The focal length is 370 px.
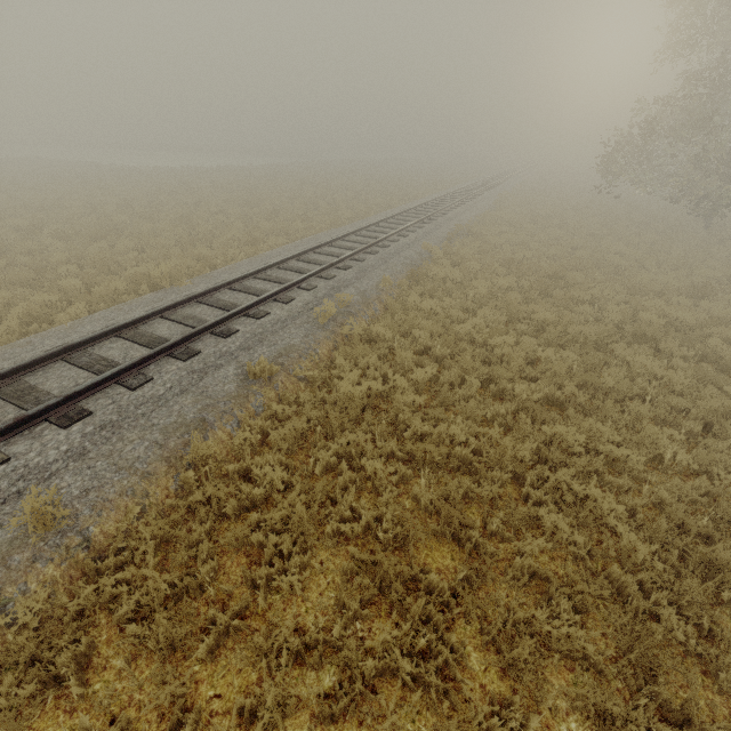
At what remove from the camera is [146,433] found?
5613 millimetres

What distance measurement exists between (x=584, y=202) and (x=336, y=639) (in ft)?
112

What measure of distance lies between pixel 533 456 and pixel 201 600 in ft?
16.9

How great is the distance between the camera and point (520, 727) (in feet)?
11.0

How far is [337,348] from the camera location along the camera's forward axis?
8656 millimetres

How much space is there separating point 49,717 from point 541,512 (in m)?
5.50

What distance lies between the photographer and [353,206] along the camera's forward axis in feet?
80.3

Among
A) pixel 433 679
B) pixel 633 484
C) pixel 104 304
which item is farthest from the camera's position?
pixel 104 304

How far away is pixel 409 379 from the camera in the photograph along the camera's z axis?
7566 millimetres

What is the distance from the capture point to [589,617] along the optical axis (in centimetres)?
422

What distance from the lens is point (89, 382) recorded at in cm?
601

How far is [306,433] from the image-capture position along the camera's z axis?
20.7 feet

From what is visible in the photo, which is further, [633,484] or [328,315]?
[328,315]

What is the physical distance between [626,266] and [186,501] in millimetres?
17553

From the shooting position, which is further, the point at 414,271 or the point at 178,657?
the point at 414,271

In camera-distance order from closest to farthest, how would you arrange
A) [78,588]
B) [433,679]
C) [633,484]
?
[433,679] < [78,588] < [633,484]

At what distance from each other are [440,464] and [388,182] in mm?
33134

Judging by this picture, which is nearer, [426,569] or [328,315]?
[426,569]

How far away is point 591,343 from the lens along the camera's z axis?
9180 millimetres

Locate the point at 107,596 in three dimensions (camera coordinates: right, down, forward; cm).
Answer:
(-276, 247, 391)

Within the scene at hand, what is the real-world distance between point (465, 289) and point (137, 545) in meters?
11.2

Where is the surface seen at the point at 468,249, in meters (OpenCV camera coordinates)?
(4.35, -4.88, 15.38)

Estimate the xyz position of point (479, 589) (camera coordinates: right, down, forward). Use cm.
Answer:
(137, 272, 442)
